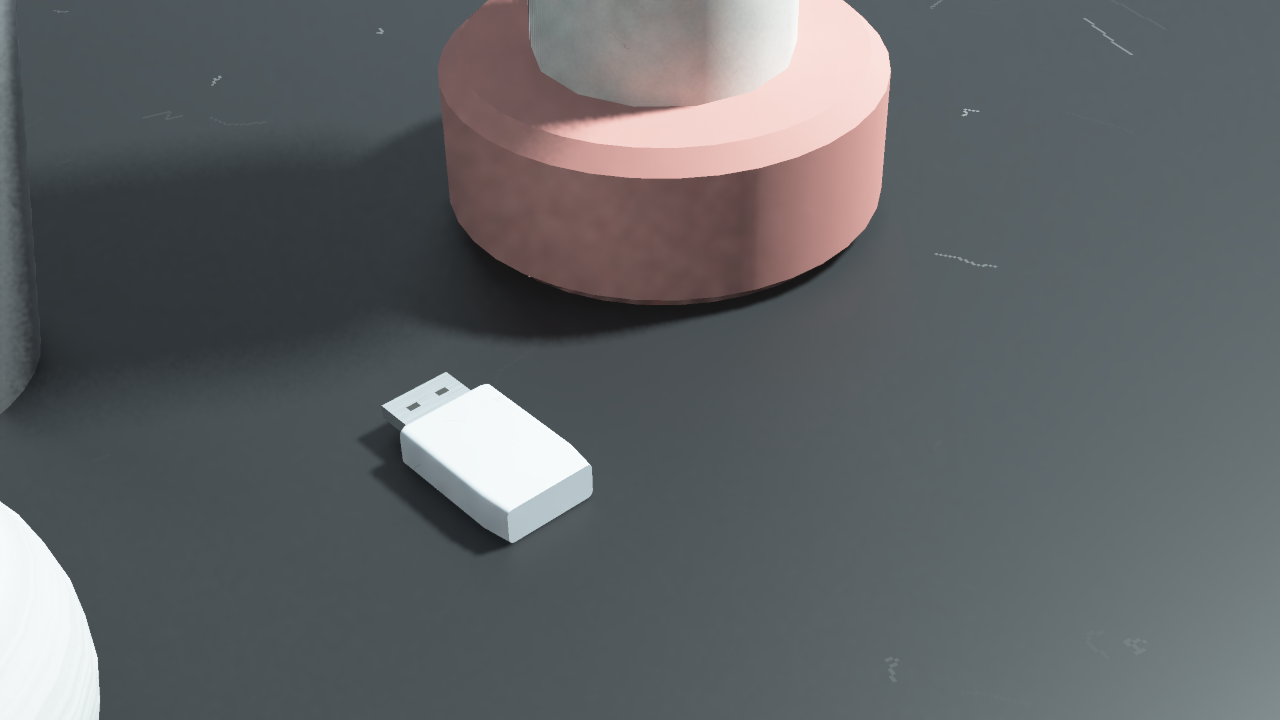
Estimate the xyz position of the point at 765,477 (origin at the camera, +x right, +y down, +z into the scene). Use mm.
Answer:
(21, 20, 299)

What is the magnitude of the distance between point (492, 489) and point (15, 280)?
9.4cm

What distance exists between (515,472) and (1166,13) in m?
0.233

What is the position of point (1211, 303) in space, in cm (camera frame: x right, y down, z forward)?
(11.0, -1.1, 33.7)

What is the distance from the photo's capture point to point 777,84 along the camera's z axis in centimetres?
33.6

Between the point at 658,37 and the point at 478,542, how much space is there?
0.099m

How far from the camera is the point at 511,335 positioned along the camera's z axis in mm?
332

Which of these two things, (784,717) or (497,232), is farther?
(497,232)

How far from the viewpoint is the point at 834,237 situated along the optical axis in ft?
1.121

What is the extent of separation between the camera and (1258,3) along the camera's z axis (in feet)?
1.434

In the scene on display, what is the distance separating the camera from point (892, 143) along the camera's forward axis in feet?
1.266

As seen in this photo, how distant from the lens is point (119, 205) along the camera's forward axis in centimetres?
37.0

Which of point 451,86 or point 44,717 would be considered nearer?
point 44,717

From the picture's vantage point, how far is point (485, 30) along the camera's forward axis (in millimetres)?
355

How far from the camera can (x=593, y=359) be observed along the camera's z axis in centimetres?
32.6

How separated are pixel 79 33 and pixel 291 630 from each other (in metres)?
0.219

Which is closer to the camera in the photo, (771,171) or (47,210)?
(771,171)
